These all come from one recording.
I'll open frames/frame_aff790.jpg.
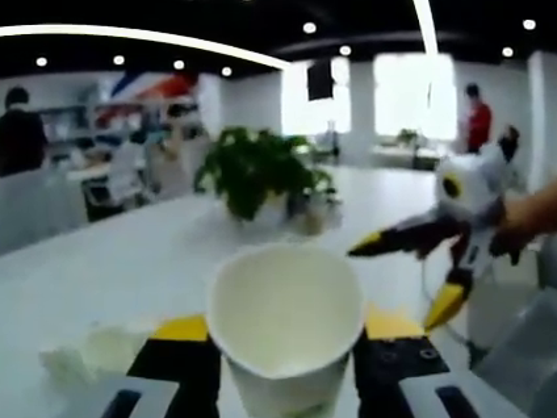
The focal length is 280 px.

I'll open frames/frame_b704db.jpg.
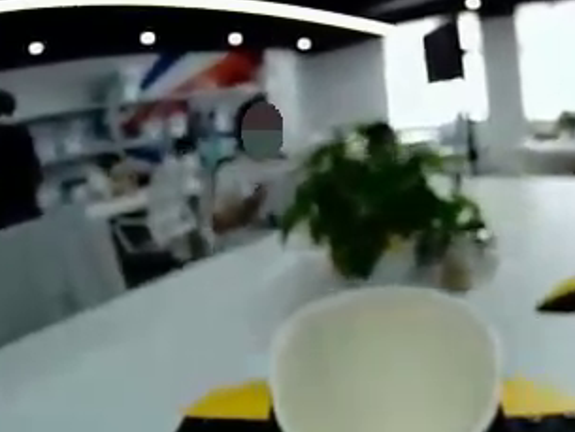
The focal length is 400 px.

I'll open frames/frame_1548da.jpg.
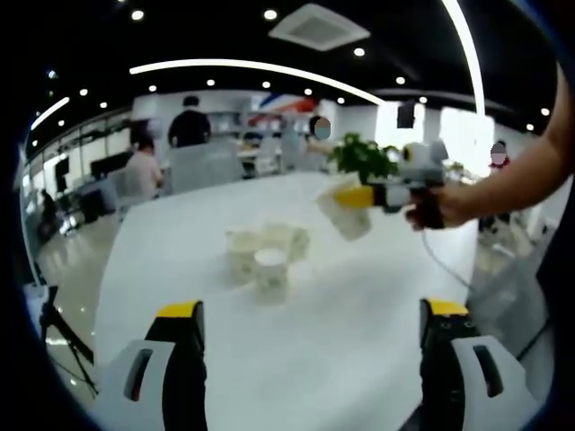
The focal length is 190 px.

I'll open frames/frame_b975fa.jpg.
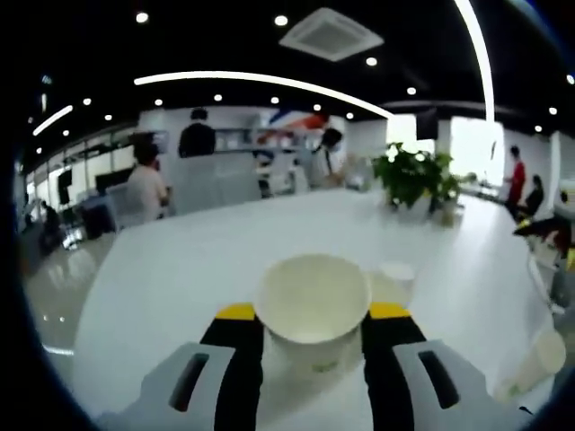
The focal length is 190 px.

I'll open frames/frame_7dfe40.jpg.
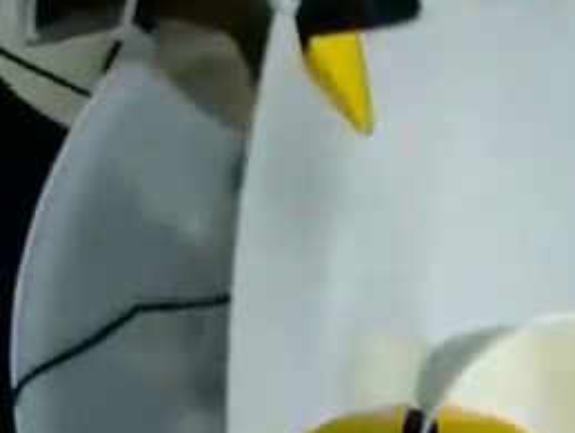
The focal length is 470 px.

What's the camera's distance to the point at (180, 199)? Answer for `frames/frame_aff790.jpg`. The distance from the camera to the point at (180, 199) is 1.25 m.
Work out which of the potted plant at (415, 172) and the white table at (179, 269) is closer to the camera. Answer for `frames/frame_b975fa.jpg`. In the depth comparison of the potted plant at (415, 172) and the white table at (179, 269), the closer one is the white table.
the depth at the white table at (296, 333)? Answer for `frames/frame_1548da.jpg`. From where the picture was taken, the white table at (296, 333) is about 0.26 m away.
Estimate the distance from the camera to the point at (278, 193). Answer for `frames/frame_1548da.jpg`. In camera coordinates, the point at (278, 193) has a depth of 0.90 m.
